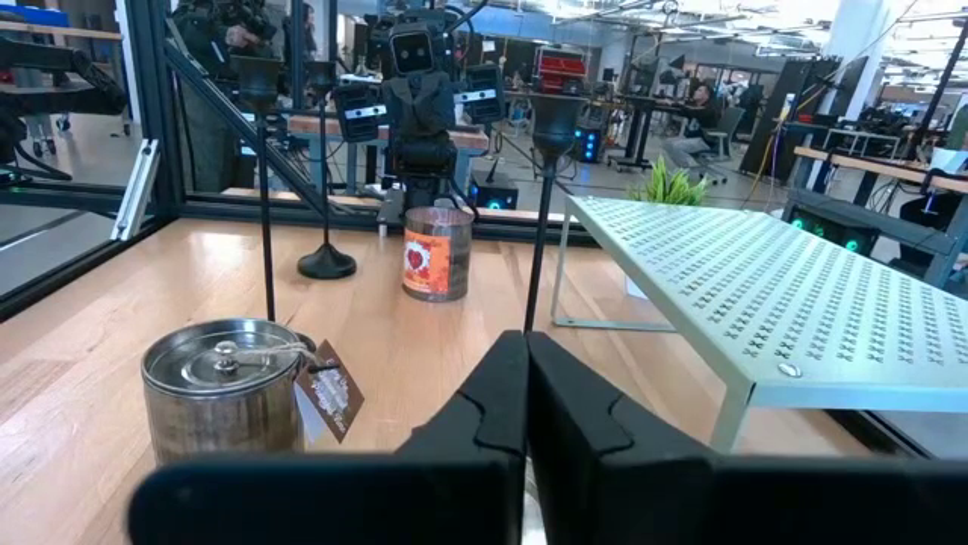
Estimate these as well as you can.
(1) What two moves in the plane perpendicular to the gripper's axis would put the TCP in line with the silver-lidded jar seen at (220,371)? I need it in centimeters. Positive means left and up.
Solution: (14.5, -8.1)
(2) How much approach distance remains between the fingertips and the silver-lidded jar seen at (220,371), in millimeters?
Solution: 121
